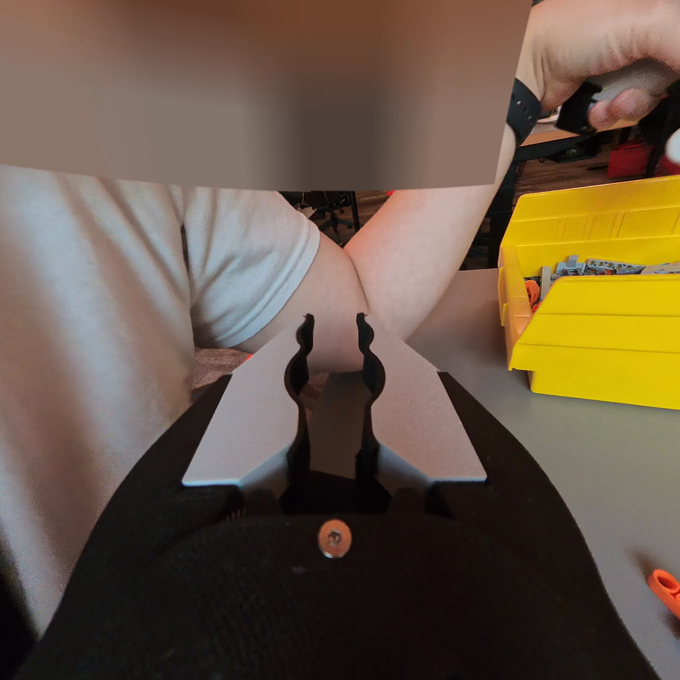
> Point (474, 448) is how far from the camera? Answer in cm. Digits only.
7.0
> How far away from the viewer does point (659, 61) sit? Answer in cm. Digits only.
16.3
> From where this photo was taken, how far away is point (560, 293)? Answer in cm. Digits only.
16.1
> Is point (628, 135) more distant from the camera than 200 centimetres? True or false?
true
